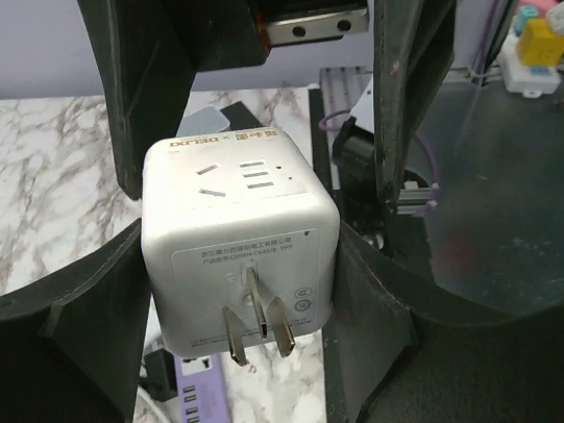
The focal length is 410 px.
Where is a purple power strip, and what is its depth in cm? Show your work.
Pixel: (201, 389)
Opposite edges: (178, 393), (224, 387)
Size in the image = sqrt((224 - 178)^2 + (393 - 387)^2) = 46 px
Physical size: about 5.2 cm
Depth = focal length * physical size / size in the image = 410 * 5.2 / 46 = 46.3 cm
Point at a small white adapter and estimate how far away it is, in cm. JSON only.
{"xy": [241, 219], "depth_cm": 11.1}
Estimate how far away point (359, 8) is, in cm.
16.8
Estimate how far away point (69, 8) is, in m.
0.732
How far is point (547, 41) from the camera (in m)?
0.704
